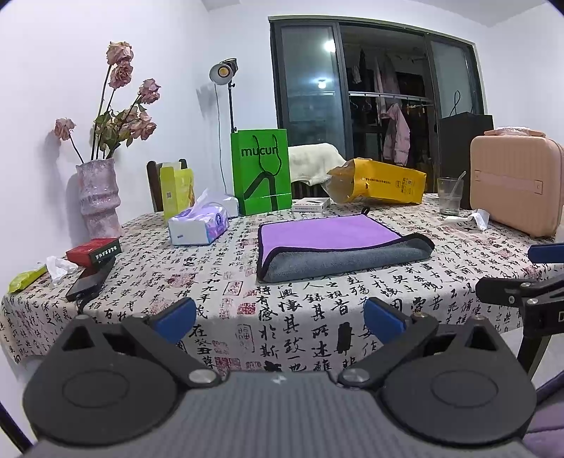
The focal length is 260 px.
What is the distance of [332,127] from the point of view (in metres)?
2.33

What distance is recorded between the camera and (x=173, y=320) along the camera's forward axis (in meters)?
0.11

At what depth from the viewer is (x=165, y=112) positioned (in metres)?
1.27

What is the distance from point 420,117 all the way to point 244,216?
3694 millimetres

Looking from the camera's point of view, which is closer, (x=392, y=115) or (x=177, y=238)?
(x=177, y=238)

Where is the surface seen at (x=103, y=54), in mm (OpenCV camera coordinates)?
(-654, -665, 630)

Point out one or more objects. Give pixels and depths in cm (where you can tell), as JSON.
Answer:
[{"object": "yellow bag", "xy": [379, 185], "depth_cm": 75.8}, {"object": "phone", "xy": [90, 284], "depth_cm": 34.9}, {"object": "table", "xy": [148, 282], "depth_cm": 38.5}, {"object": "pink case", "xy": [515, 183]}]

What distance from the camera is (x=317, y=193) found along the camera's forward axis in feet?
5.91

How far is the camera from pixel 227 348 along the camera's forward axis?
0.996 feet

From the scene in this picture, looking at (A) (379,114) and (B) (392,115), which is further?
(A) (379,114)

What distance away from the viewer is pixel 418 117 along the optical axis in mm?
3239

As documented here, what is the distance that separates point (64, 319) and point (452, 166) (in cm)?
114.8

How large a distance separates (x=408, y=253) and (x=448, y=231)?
228mm

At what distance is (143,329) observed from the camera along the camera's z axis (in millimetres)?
79

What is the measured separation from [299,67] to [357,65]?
5.017ft

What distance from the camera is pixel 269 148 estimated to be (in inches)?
32.08

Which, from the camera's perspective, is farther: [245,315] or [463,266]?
[463,266]

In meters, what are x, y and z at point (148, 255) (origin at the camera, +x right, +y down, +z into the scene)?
(-0.277, 0.045, 0.504)
